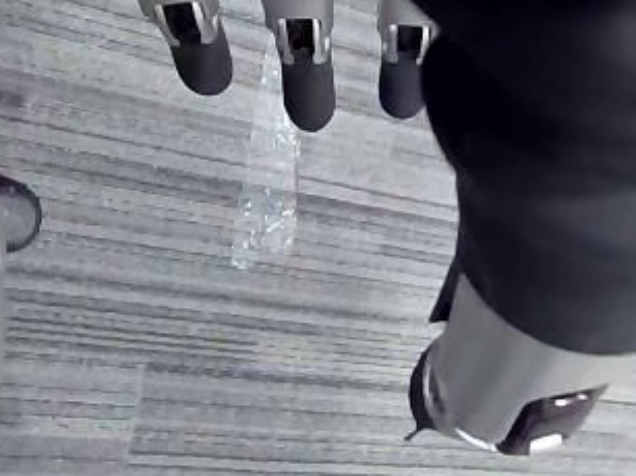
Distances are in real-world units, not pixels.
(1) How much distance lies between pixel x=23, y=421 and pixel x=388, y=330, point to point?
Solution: Roughly 31.9 centimetres in a straight line.
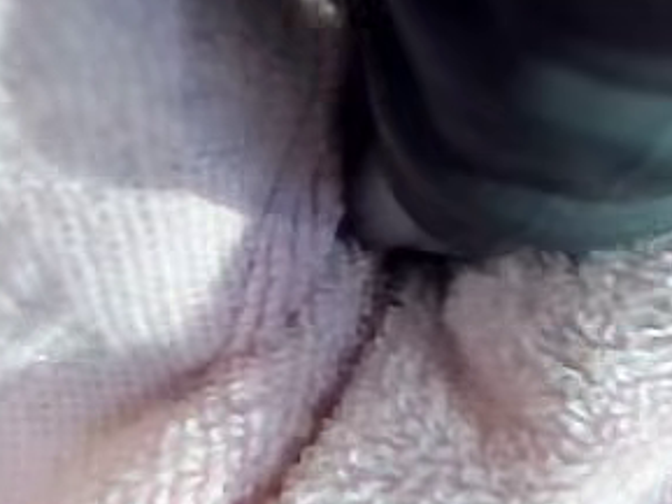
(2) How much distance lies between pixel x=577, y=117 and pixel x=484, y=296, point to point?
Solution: Roughly 2.2 centimetres in a straight line.
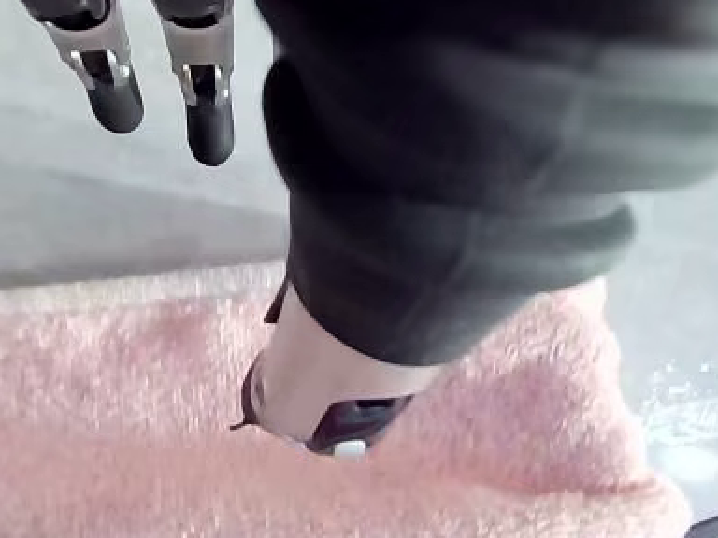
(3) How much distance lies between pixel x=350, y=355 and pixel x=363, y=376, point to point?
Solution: Roughly 0.6 centimetres in a straight line.
